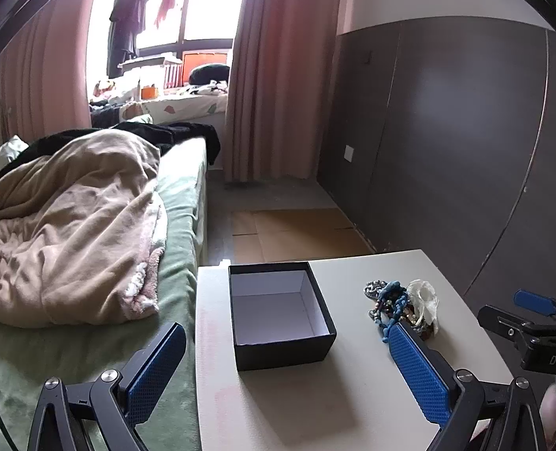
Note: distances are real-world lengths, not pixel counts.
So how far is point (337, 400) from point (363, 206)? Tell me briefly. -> Somewhere around 1184 mm.
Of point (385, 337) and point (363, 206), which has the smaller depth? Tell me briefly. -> That would be point (385, 337).
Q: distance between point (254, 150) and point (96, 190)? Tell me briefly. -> ~1260 mm
